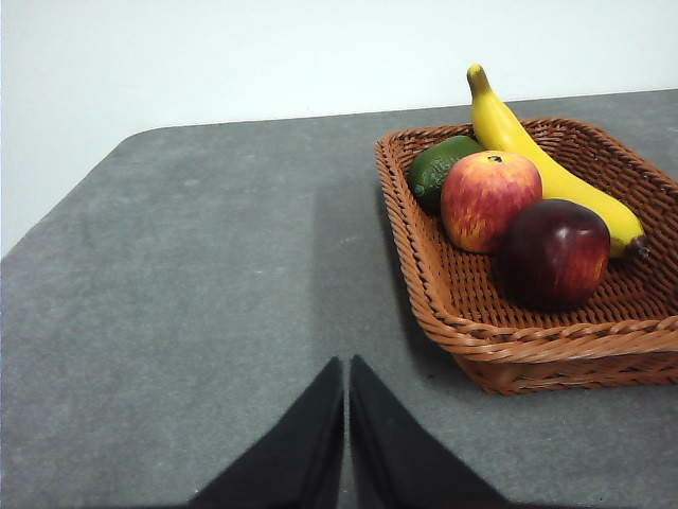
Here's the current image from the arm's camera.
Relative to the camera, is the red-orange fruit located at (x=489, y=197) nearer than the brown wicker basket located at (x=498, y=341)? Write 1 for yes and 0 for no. 0
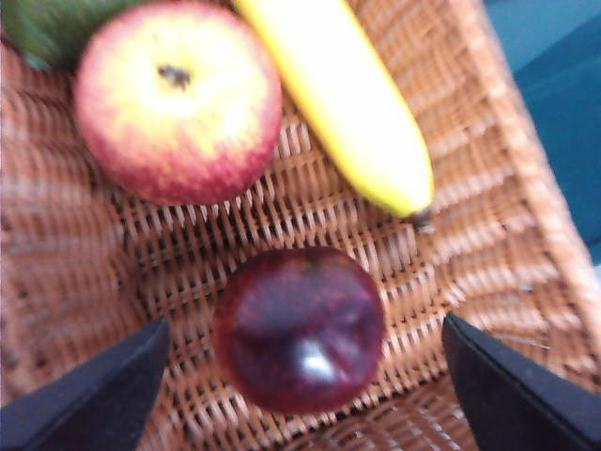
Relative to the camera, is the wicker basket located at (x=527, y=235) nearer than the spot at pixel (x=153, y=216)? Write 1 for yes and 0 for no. 1
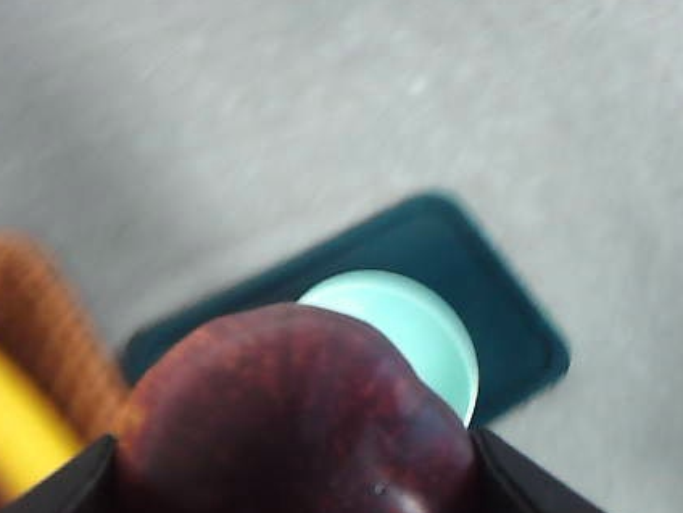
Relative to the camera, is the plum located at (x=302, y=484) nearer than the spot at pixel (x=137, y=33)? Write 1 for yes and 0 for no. 1
